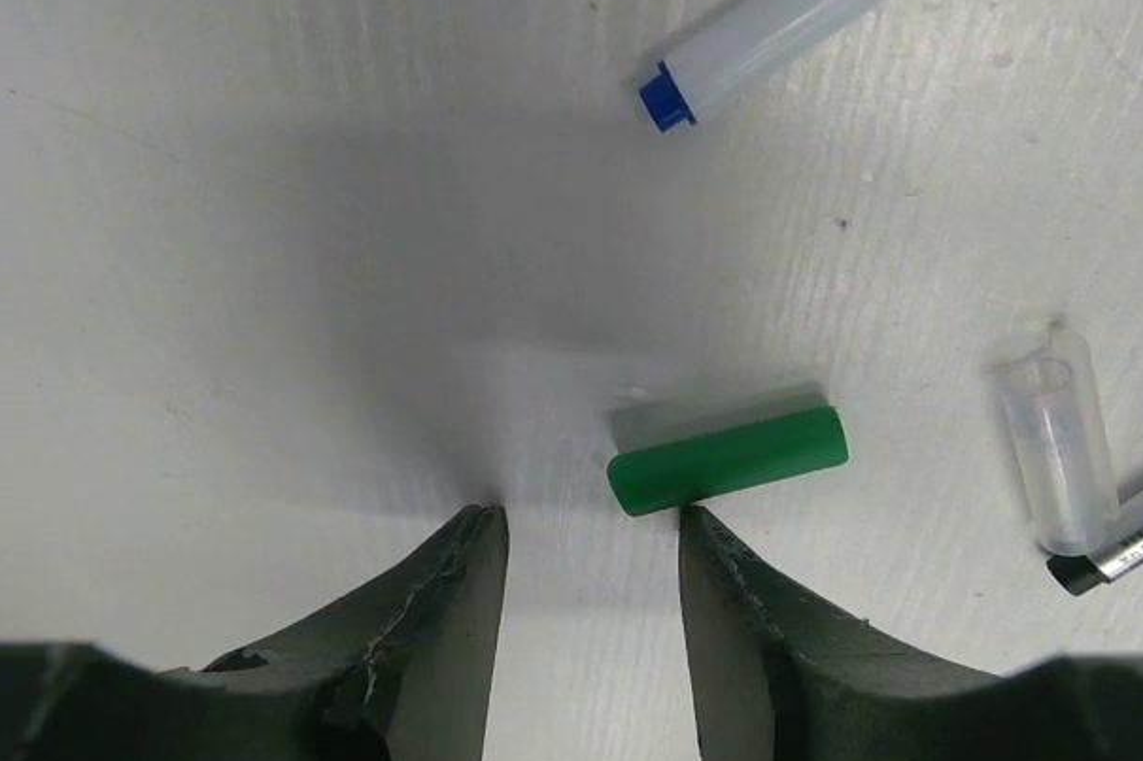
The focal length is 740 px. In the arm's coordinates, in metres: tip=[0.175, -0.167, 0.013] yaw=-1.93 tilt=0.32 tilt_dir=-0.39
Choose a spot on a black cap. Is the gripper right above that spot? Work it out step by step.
Black cap: at (1075, 573)
Where the gripper would land: (588, 515)
Gap right in the picture ≈ 0.096 m
Gap up in the picture ≈ -0.007 m
Picture right, in the arm's axes = (cos(yaw), sin(yaw)) = (cos(-1.93), sin(-1.93)) = (-0.352, -0.936)
Picture up, in the arm's axes = (-sin(yaw), cos(yaw)) = (0.936, -0.352)
Move = gap right * picture right + gap up * picture up = 0.096 * (-0.352, -0.936) + (-0.007) * (0.936, -0.352) = (-0.040, -0.087) m
Goal = tip + move = (0.175, -0.167) + (-0.040, -0.087) = (0.135, -0.254) m
Length of the move = sqrt((-0.040)^2 + (-0.087)^2) = 0.096 m
Lined up (within 0.02 m)? 0.096 >= 0.02, so no
